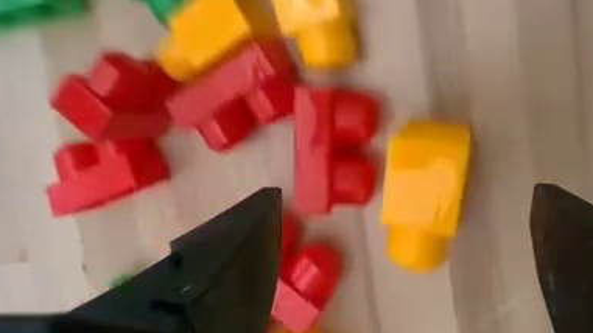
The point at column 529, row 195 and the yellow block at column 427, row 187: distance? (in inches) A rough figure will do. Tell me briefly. My estimate is 3 inches.
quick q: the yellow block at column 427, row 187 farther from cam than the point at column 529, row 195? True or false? False
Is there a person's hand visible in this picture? No, there isn't.
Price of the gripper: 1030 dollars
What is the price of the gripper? 1030 dollars
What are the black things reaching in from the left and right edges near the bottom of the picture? They are the fingers of the gripper.
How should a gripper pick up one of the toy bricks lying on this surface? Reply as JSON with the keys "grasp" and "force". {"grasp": "close the fingers on two opposite flat sides", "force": "gentle but firm"}
